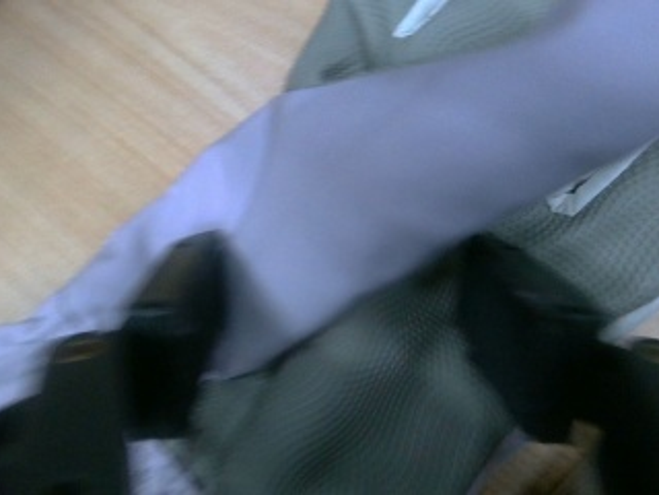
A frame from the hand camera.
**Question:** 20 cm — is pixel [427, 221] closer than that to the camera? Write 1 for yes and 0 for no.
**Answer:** 1

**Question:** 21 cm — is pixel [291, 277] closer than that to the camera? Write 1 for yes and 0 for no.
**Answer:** 1

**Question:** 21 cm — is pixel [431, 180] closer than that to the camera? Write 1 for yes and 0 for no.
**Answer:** 1

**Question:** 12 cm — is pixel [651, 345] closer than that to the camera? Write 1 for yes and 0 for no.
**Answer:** 1

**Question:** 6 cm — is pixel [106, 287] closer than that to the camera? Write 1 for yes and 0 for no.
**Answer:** 0

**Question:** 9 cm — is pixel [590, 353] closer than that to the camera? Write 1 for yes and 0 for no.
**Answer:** 1

